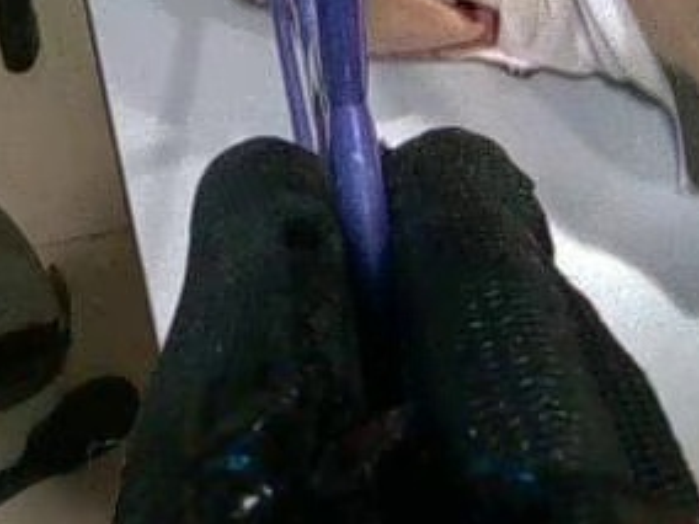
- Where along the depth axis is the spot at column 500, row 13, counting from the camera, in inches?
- approximately 10.9 in
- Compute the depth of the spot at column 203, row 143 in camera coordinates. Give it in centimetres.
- approximately 27.3 cm
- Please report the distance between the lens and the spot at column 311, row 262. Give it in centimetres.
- approximately 7.2 cm
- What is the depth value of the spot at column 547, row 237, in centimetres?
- approximately 8.2 cm
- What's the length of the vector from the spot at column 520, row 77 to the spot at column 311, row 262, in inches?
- approximately 9.4 in
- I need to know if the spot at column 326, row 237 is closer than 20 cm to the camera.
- yep
